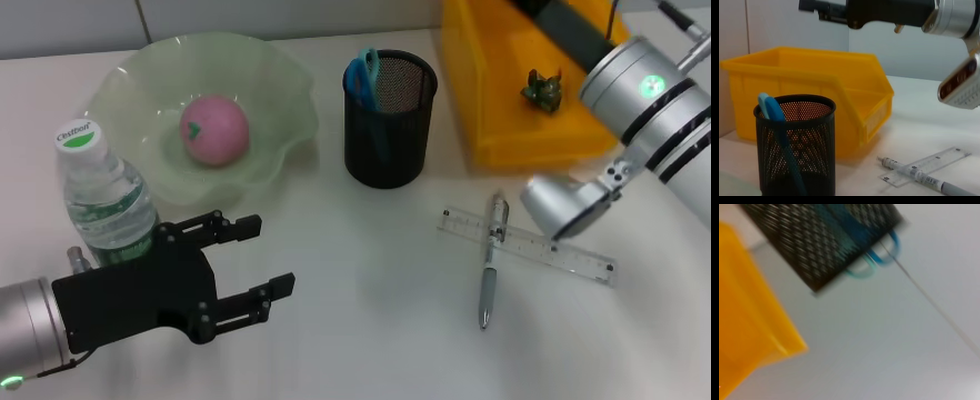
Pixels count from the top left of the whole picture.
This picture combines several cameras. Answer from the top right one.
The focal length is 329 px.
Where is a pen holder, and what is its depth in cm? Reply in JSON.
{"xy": [795, 152], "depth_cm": 31.0}
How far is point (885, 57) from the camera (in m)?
0.931
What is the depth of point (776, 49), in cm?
57.6
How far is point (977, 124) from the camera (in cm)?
56.5
